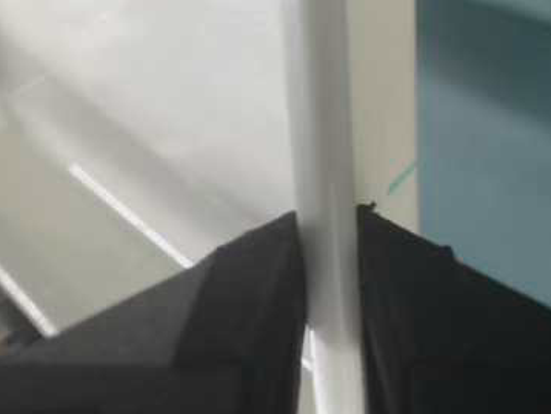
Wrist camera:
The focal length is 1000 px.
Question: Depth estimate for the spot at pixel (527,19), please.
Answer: 27.4 cm.

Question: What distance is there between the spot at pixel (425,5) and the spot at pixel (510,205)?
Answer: 6.8 cm.

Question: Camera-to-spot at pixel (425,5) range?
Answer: 30.7 cm.

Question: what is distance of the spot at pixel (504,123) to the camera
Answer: 30.2 cm.

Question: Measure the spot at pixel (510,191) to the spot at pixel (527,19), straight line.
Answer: 6.1 cm.

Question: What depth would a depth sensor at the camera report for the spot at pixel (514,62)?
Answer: 28.6 cm.

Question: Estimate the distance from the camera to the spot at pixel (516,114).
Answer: 29.5 cm.

